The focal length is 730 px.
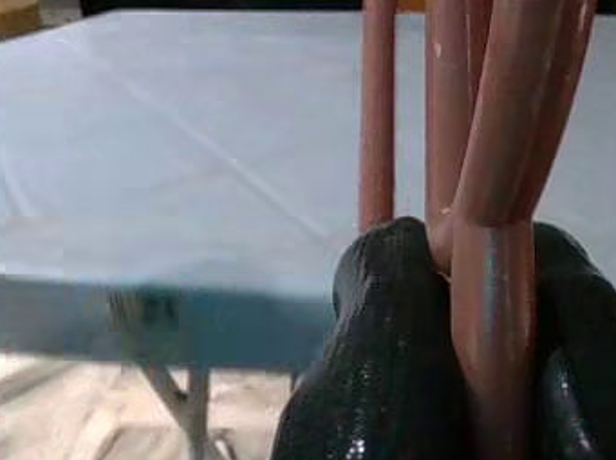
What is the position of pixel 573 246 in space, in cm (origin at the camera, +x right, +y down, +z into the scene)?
(2.9, 0.2, 7.9)

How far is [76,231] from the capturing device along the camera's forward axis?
1.101 ft

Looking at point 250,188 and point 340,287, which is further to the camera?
point 250,188

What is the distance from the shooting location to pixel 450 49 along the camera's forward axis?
0.268 ft

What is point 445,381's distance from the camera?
6.0cm

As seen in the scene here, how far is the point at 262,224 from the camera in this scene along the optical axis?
335 millimetres

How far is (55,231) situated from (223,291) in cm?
9.8

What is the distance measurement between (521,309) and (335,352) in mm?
17

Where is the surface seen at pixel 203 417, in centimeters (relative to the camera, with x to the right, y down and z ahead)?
(-11.1, 20.4, 81.9)

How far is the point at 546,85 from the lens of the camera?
2.36 inches

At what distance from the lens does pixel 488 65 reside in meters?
0.062

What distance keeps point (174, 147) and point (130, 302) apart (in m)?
0.179

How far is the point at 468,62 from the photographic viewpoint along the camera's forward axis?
79 millimetres

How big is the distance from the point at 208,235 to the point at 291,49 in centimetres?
41.8

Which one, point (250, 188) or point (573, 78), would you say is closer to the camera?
point (573, 78)

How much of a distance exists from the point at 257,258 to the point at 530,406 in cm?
24.5

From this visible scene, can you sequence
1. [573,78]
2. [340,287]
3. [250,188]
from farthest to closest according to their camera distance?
1. [250,188]
2. [340,287]
3. [573,78]

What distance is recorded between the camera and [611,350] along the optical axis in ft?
0.200

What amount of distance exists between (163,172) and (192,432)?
0.471m

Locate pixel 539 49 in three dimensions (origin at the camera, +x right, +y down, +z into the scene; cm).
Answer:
(1.9, -1.5, 5.9)

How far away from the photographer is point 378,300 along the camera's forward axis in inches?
2.75

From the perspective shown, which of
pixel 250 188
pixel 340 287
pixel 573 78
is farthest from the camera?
pixel 250 188
